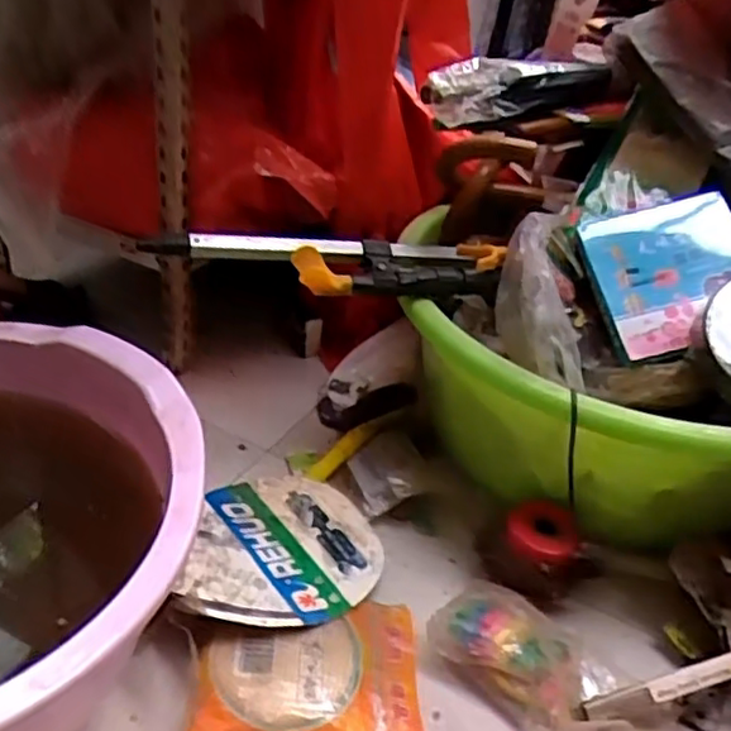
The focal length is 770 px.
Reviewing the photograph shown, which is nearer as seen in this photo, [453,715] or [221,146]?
[453,715]

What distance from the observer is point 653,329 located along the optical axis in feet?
2.154

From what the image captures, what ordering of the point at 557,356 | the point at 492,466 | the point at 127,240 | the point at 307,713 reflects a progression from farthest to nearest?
the point at 127,240 > the point at 492,466 > the point at 557,356 > the point at 307,713

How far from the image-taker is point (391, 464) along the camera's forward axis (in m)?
0.759

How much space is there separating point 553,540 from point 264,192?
42.2cm

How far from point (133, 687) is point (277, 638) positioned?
0.110m

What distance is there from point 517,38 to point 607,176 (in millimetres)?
763

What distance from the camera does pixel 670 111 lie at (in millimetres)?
787

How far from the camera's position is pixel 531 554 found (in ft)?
2.131

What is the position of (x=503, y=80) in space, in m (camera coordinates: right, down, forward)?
(0.126, -0.259, 0.699)

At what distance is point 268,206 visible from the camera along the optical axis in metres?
0.772

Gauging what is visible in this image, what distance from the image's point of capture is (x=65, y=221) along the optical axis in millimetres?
815

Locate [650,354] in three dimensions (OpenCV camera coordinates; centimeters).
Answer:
(24.2, -0.9, 65.4)

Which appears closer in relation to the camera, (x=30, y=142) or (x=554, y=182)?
(x=30, y=142)

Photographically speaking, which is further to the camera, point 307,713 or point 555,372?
point 555,372

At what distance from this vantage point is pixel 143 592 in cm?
43.8

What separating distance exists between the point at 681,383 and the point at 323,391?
0.403 metres

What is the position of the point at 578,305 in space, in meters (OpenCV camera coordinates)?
(0.191, -0.054, 0.691)

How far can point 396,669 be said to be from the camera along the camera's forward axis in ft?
1.986

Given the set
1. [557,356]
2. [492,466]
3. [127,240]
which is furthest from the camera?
[127,240]

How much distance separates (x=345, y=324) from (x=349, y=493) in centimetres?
25.8

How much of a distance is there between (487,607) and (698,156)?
49.4 cm

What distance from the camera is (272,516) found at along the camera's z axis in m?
0.689
